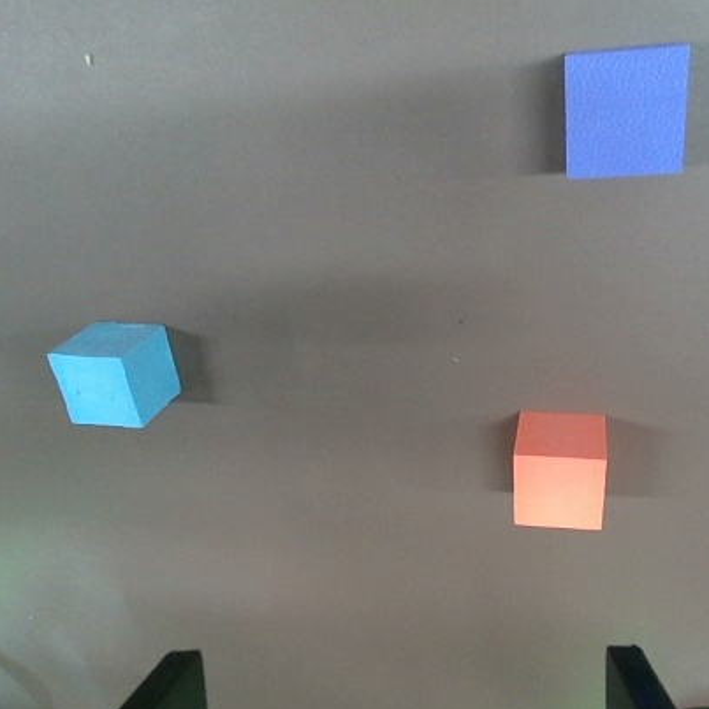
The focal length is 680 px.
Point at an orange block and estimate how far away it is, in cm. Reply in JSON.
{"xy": [562, 447], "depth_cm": 47.4}
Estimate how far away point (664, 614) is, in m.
0.582
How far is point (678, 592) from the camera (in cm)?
56.6
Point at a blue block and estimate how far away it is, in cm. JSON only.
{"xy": [625, 95], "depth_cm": 34.8}
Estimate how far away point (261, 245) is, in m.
0.491
